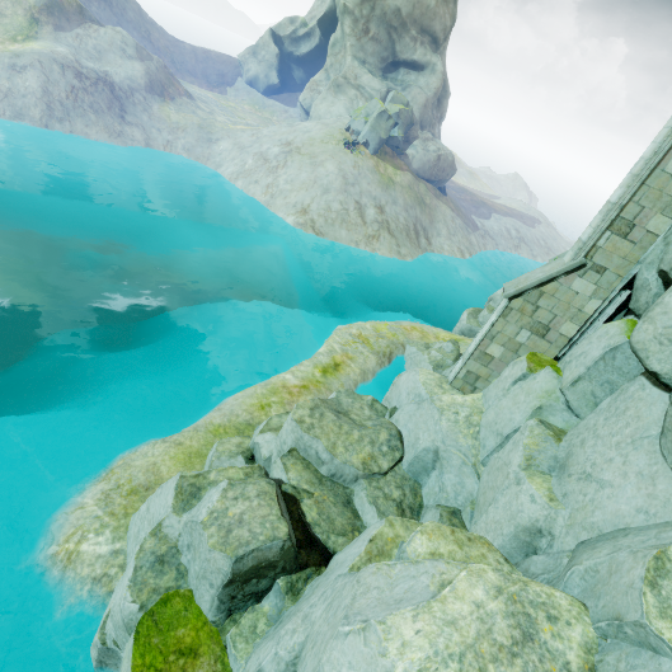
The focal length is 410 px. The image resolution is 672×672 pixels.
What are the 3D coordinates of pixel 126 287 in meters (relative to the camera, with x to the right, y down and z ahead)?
(-13.89, -3.24, 26.65)

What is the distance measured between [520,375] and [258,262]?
25914 millimetres

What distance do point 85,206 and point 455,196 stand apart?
1865 inches

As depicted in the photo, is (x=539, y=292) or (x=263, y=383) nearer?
(x=539, y=292)

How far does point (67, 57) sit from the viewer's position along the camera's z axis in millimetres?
33027

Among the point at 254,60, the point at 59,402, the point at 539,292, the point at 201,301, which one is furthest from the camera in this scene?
the point at 254,60

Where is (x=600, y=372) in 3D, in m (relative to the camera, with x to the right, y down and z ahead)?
(5.58, 0.76, 8.69)

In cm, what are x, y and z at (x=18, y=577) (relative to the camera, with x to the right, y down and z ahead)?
(-797, 603, 1027)

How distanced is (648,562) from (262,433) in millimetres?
10824

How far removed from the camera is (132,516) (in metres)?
11.5

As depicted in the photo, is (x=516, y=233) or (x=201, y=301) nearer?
(x=201, y=301)

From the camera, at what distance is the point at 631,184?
974 cm

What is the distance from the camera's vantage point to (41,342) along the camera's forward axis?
20356 millimetres

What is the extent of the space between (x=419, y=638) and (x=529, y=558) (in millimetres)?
3461

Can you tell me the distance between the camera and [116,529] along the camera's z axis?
37.0 feet

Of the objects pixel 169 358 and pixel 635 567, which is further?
pixel 169 358

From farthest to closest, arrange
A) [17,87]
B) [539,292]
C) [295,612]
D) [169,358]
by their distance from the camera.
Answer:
1. [17,87]
2. [169,358]
3. [539,292]
4. [295,612]

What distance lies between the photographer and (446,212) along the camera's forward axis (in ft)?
156

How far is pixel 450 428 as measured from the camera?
1083 centimetres

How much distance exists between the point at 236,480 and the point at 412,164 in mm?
42222

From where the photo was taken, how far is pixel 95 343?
21.6 m

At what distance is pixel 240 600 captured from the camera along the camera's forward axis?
8223 millimetres

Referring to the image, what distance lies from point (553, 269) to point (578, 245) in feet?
2.74
